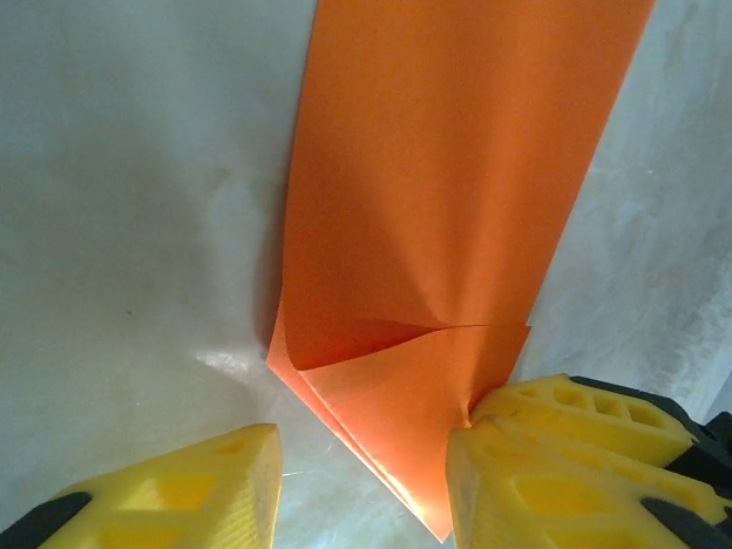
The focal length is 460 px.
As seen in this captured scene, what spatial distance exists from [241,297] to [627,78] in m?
0.13

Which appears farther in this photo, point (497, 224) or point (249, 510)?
point (497, 224)

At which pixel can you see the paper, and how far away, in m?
(451, 171), 0.103 m

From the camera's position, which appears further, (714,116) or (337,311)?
(714,116)

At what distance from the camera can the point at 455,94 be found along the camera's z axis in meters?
0.10

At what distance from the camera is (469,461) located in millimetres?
76

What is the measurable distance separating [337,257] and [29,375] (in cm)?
5.4

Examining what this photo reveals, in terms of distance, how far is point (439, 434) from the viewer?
0.14 m

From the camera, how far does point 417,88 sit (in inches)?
3.50

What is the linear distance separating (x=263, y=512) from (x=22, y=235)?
5.8 cm

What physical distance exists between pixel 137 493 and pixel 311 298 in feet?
0.14

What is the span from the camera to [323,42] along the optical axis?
0.07 m

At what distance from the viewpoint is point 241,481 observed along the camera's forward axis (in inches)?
2.65

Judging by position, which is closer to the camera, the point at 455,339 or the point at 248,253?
the point at 248,253

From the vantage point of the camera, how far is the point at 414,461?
0.14 m

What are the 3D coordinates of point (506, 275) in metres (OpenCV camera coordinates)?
(0.040, 0.000, 0.133)

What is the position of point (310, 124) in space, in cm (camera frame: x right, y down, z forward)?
(-0.9, -2.5, 7.8)

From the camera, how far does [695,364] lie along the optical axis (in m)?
0.38
